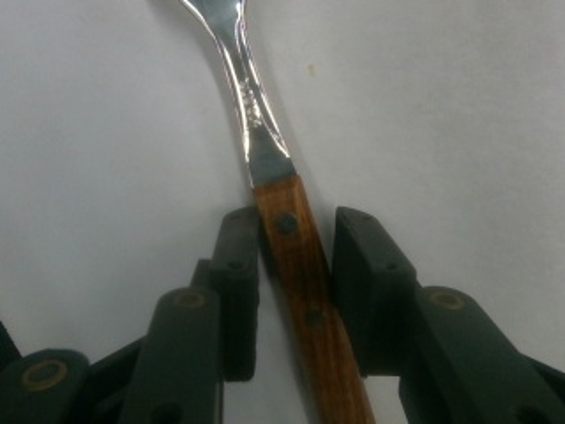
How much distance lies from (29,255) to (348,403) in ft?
0.305

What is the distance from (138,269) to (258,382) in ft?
0.163

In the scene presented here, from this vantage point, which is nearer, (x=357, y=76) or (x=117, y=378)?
(x=117, y=378)

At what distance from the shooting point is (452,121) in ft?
0.372

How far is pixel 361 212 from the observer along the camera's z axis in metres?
0.103

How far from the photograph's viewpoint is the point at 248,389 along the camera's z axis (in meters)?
0.116

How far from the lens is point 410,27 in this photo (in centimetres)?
10.8

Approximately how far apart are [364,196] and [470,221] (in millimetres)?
34

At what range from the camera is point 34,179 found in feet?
0.324

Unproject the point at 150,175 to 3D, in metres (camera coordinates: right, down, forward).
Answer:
(-0.036, -0.010, 0.103)

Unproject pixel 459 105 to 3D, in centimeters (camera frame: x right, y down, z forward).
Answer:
(5.1, -3.1, 11.3)

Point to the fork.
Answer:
(249, 98)

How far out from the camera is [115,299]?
4.20 inches

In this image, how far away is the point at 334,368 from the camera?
0.304 feet

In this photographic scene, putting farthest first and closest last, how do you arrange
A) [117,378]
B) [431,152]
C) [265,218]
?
[431,152]
[265,218]
[117,378]

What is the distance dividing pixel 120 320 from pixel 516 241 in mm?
122

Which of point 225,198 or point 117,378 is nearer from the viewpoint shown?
point 117,378

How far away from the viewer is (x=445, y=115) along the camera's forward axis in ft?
0.370
